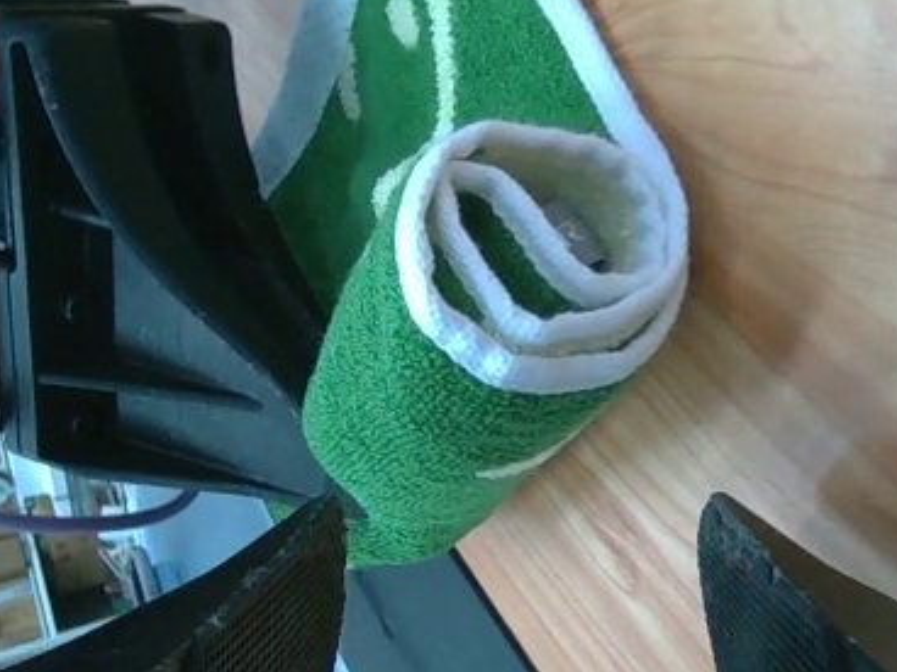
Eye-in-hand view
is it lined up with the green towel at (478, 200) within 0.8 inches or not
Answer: nope
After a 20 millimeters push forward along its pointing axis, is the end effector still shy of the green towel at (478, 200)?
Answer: yep
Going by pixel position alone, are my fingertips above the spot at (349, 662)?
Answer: yep
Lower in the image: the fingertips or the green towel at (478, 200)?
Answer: the fingertips
